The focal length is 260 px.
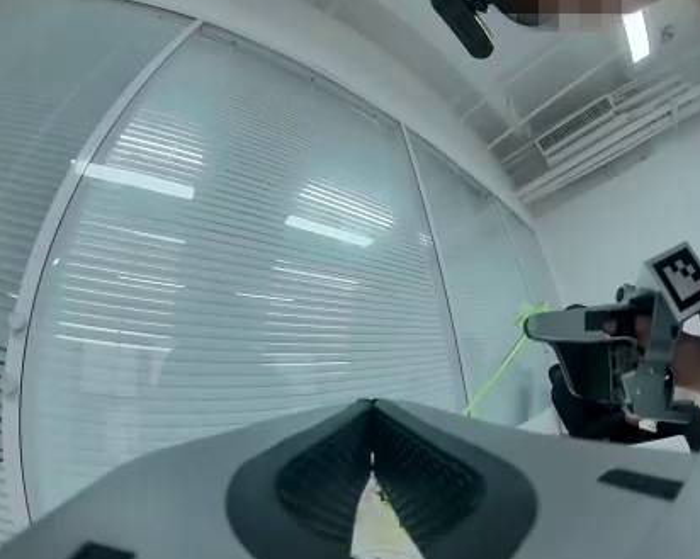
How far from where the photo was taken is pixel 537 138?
1.966 metres

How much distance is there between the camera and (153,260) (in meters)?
0.411

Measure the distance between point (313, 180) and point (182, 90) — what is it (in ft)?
1.493

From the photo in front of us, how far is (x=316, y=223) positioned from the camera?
67.2 centimetres

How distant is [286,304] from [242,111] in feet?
1.900

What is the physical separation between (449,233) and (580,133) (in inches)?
82.79

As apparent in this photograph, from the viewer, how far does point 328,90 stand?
37.41 inches

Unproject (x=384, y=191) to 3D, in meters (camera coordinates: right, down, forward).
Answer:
(0.127, -0.329, 0.912)

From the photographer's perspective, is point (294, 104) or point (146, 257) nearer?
point (146, 257)

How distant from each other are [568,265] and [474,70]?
2.042 metres

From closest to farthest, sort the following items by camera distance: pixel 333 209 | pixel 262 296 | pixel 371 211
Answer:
pixel 262 296, pixel 333 209, pixel 371 211

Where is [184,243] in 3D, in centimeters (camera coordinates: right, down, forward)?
(-32.4, -6.8, 45.6)

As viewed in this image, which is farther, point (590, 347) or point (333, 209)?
point (333, 209)

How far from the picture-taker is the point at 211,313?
0.450 meters

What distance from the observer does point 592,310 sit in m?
0.187

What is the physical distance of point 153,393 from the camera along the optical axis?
0.348 metres

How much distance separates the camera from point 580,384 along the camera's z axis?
0.680ft

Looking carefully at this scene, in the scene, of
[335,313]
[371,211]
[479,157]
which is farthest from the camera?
[479,157]

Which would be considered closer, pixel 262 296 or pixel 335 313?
pixel 262 296

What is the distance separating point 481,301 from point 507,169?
232.3 cm

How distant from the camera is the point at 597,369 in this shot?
193mm

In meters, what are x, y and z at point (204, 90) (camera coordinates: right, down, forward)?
(-0.423, -0.532, 0.581)

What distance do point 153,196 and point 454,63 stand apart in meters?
2.256
